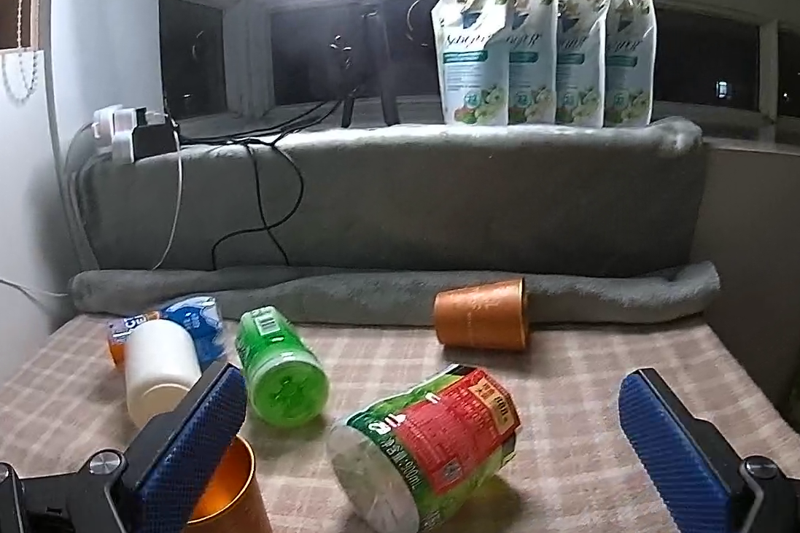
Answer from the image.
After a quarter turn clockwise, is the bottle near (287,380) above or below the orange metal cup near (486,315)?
Above.
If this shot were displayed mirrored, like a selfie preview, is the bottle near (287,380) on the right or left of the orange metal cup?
Right.
